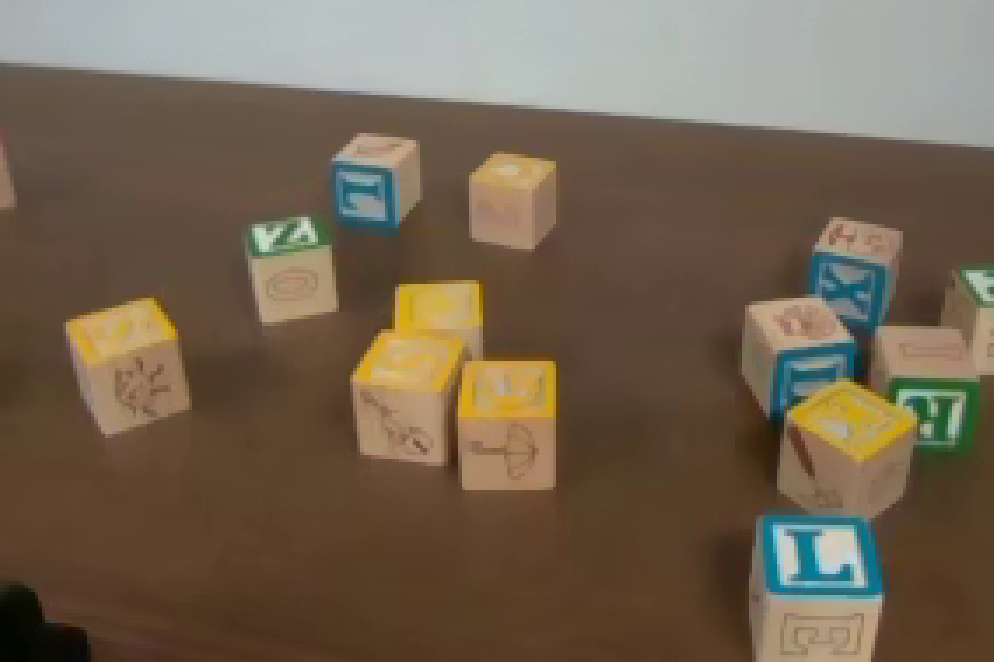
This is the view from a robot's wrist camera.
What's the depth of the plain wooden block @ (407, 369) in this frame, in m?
About 0.372 metres from the camera.
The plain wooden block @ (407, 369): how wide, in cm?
I'd estimate 3.4 centimetres.
